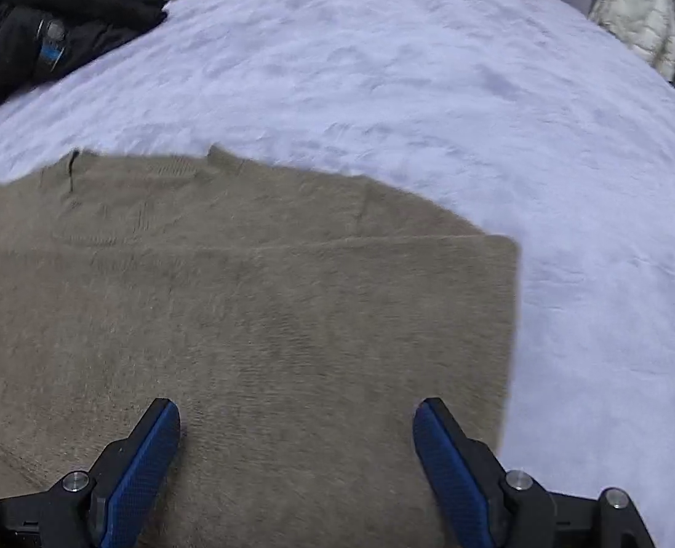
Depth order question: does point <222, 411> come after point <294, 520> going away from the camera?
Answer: Yes
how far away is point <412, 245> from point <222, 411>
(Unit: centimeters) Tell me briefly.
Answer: Straight-line distance, point <222, 411> to point <412, 245>: 11.4cm.
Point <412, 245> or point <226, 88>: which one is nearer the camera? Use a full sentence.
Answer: Comparing how far point <412, 245> and point <226, 88> are from the camera, the nearer is point <412, 245>.
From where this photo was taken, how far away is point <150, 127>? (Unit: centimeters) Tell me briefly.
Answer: The image puts point <150, 127> at a depth of 28.0cm.
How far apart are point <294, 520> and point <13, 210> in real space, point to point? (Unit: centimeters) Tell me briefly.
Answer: Taking depth into account, point <294, 520> and point <13, 210> are 30.2cm apart.
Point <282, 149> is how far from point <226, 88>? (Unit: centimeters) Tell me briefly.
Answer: The estimated distance from point <282, 149> to point <226, 88> is 12.7cm.
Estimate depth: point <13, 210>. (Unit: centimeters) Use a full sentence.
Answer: From the look of it, point <13, 210> is 21.8cm from the camera.
